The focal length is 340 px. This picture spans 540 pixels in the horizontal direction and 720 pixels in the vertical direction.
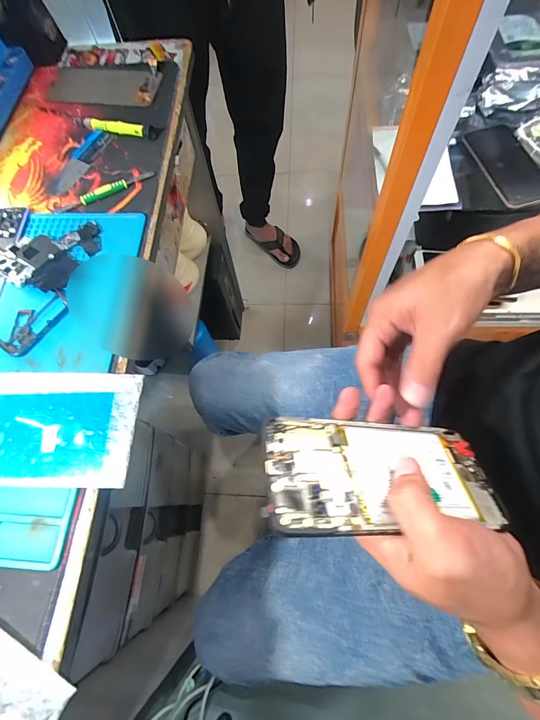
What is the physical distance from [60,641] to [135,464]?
0.34 metres

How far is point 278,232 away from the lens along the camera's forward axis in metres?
1.19

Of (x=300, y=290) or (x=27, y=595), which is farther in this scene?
(x=300, y=290)

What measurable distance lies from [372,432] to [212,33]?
30.11 inches

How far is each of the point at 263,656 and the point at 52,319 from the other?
1.481 feet

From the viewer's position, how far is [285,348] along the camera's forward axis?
1152 mm

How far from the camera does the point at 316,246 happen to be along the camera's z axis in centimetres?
119.7

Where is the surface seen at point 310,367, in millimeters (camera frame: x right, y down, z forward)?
(54, 10, 462)

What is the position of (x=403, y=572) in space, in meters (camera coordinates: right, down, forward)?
(0.071, 0.113, 0.182)

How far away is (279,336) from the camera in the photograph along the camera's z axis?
1.14m

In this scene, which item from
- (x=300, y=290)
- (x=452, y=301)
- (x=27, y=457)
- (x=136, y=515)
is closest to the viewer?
(x=452, y=301)

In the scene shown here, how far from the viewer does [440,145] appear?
0.36 meters

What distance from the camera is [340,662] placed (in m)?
0.37

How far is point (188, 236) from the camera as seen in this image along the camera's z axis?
0.71m

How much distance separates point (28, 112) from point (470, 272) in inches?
22.45

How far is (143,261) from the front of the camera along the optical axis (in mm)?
357

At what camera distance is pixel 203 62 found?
0.70 m

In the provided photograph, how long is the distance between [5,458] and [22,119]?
0.44 meters

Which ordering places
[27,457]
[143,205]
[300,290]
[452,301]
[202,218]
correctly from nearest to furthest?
1. [452,301]
2. [27,457]
3. [143,205]
4. [202,218]
5. [300,290]

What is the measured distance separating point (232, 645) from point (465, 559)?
40.6 centimetres

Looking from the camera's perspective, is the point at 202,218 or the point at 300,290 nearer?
the point at 202,218

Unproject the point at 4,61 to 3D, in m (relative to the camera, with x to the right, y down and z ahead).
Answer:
(-0.355, -0.399, 0.455)

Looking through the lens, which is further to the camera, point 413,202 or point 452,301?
point 413,202
